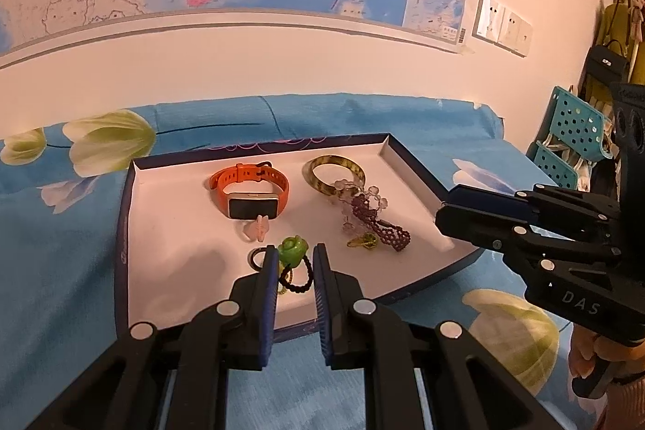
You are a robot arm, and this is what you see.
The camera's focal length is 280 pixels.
For the blue flowered cloth @ (62, 200) versus the small green charm @ (292, 248), the deeper object is the blue flowered cloth.
The true width of the orange watch @ (244, 206) is 2.7 in.
The range from the camera to the orange watch @ (244, 206) is 9.2 in.
A straight line from the blue flowered cloth @ (62, 200) to the small green charm @ (292, 248) would be 10.4 in long.
